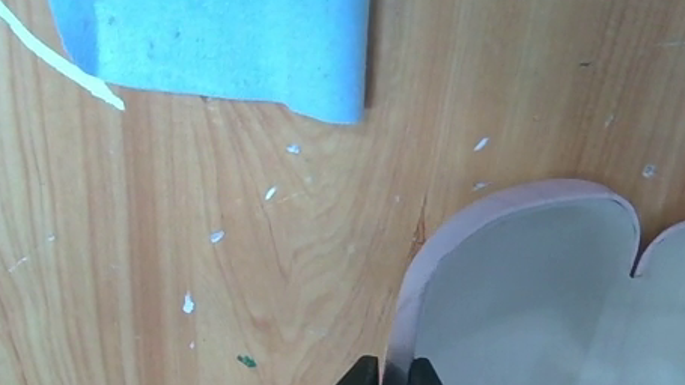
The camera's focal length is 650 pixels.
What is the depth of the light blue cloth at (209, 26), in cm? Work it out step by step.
Physical size: about 6.8 cm
Opposite edges: (57, 26), (366, 26)
Apparent size = 366 - 57 = 309 px
Distance from the camera = focal length * physical size / apparent size = 650 * 6.8 / 309 = 14.3 cm
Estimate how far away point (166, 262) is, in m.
0.179
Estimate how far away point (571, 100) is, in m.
0.145
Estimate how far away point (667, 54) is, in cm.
13.8
